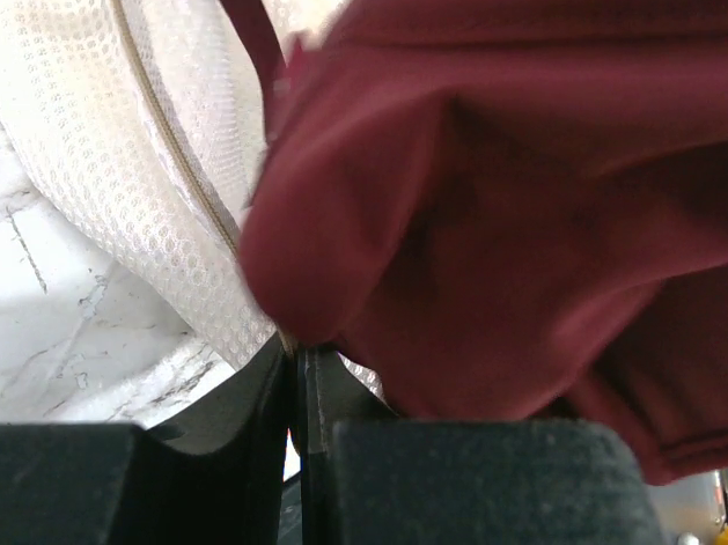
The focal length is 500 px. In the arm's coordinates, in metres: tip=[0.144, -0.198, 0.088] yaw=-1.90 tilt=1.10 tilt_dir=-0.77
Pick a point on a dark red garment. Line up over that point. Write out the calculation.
Dark red garment: pixel (527, 226)
Where the gripper would land: (297, 335)
Offset right in the picture ≈ -0.005 m (as if seen from straight overhead; perspective puts the point's pixel right of the landing spot)
Offset up in the picture ≈ 0.023 m
Picture right, in the arm's axes = (cos(yaw), sin(yaw)) = (cos(-1.90), sin(-1.90)) = (-0.323, -0.946)
Picture up, in the arm's axes = (-sin(yaw), cos(yaw)) = (0.946, -0.323)
Move = offset right × picture right + offset up × picture up = -0.005 × (-0.323, -0.946) + 0.023 × (0.946, -0.323) = (0.023, -0.003) m
Goal = tip + move = (0.144, -0.198) + (0.023, -0.003) = (0.167, -0.201) m
Distance to move = √(0.023² + (-0.003)²) = 0.023 m
Lined up already (within 0.02 m)? 0.023 ≥ 0.02, so no
